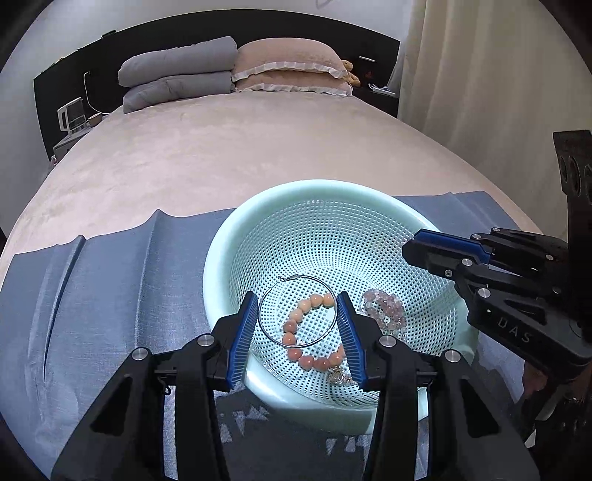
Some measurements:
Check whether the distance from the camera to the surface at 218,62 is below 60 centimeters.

no

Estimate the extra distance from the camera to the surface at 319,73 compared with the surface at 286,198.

84 centimeters

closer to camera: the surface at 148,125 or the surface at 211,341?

the surface at 211,341

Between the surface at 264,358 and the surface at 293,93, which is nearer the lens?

the surface at 264,358

